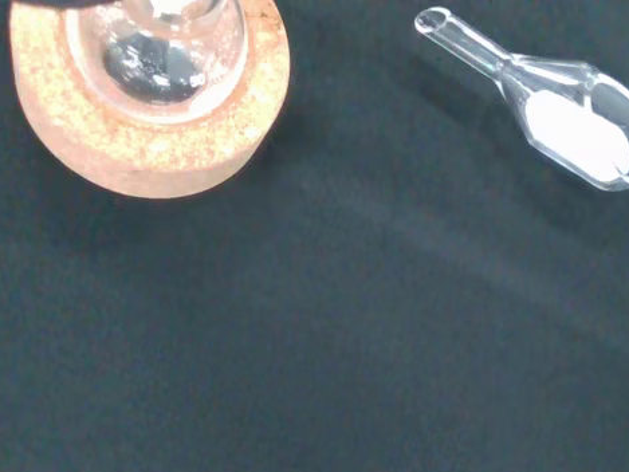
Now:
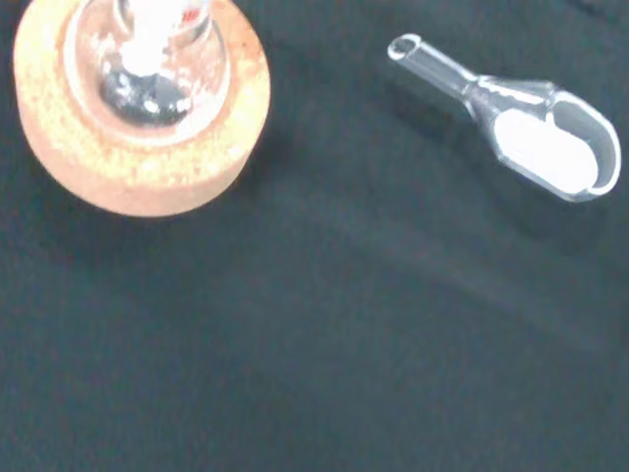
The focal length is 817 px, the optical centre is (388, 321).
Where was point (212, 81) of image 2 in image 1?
[228, 54]
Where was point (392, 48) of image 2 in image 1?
[419, 21]
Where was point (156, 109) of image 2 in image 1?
[166, 84]
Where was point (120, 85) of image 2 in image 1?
[127, 56]
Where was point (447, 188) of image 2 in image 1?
[473, 173]
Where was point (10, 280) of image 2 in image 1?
[5, 266]
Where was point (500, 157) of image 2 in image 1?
[531, 141]
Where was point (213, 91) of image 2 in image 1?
[229, 66]
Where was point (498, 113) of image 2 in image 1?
[530, 94]
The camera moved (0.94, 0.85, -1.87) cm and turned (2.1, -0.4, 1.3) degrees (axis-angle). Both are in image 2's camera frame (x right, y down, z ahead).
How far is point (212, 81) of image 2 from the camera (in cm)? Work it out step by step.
In image 1: (228, 54)
Lens distortion: small
With the camera's turn undone = (228, 54) rotated by (-2.1, 0.4, -1.3) degrees = (230, 91)
Disparity in x = 230 - 212 = 18 px
Pixels from centre = 230 - 388 = -158 px
Depth = (focal length * move right - pixels from centre * move ahead) / disparity = (817 * 0.94 - (-158) * (-1.87)) / 18 = (767.98 - 295.46) / 18 = 472.52 / 18 = 26.3 cm
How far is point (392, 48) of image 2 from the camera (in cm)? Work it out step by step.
In image 1: (419, 21)
Lens distortion: small
With the camera's turn undone = (419, 21) rotated by (-2.1, 0.4, -1.3) degrees = (418, 54)
Disparity in x = 418 - 392 = 26 px
Pixels from centre = 418 - 388 = 30 px
Depth = (focal length * move right - pixels from centre * move ahead) / disparity = (817 * 0.94 - 30 * (-1.87)) / 26 = (767.98 - (-56.1)) / 26 = 824.08 / 26 = 31.7 cm
